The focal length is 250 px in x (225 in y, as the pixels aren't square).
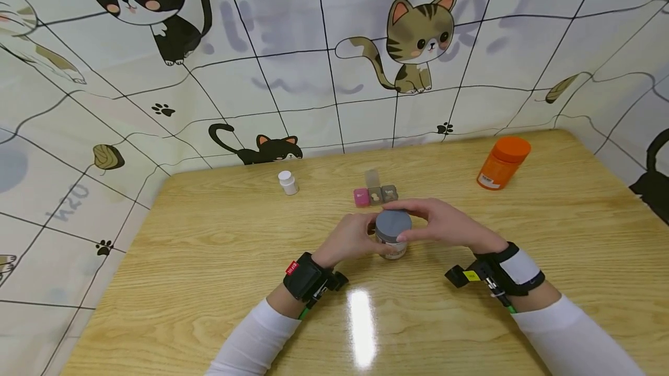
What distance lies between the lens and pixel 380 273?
0.422 meters

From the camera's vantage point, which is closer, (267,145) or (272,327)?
(272,327)

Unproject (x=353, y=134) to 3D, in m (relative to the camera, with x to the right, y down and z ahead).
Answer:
(0.052, -0.139, 0.565)

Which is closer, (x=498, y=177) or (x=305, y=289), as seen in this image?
(x=305, y=289)

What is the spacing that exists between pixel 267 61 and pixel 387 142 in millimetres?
319

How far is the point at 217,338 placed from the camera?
0.397 m

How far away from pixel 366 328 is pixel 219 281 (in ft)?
0.903

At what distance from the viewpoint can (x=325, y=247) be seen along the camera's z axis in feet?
1.153

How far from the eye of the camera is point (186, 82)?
1.384 feet

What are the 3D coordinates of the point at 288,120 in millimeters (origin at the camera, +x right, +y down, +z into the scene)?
(-90, -164, 531)

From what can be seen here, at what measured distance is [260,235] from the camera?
507mm

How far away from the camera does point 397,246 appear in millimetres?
377

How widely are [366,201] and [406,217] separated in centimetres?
14.5

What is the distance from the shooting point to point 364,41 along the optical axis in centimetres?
39.0

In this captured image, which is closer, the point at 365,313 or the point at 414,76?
the point at 365,313

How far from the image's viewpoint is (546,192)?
46.7 cm

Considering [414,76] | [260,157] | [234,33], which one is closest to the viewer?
[234,33]

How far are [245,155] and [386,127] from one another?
0.350 metres

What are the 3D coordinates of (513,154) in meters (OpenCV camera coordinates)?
(0.306, -0.065, 0.414)

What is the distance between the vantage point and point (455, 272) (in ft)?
1.148

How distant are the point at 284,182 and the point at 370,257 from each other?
244 mm

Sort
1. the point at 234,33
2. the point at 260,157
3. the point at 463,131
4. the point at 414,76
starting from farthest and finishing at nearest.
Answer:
1. the point at 260,157
2. the point at 463,131
3. the point at 414,76
4. the point at 234,33

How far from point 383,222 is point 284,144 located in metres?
0.342
